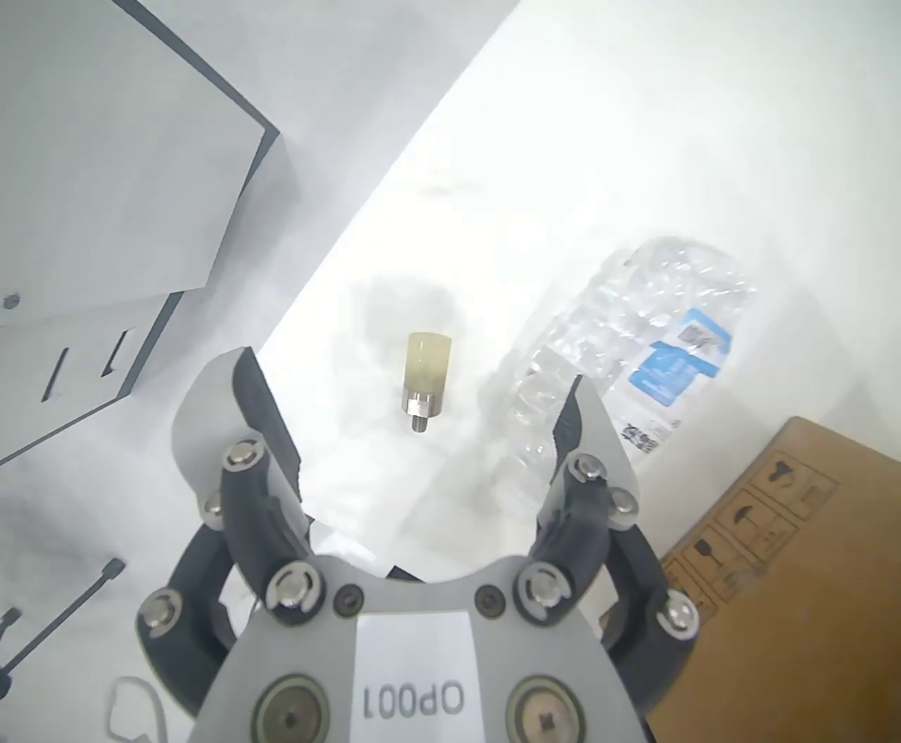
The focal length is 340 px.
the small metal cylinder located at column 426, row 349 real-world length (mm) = 61
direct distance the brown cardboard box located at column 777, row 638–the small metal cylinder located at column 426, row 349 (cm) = 26.5
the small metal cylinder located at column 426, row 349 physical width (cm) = 2.3
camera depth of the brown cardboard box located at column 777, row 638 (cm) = 17.2
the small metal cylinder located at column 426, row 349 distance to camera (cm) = 18.7
